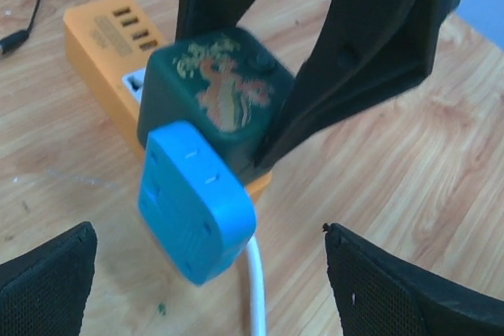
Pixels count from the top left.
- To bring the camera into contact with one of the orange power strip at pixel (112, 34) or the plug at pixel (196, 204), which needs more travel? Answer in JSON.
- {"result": "the orange power strip"}
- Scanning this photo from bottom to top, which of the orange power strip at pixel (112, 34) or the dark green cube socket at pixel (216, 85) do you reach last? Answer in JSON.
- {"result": "the orange power strip"}
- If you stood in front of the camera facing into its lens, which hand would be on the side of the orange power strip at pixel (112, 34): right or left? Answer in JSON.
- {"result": "right"}
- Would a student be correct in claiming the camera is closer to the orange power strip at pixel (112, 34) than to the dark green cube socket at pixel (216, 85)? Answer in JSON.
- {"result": "no"}
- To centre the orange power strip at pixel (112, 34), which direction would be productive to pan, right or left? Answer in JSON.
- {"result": "left"}
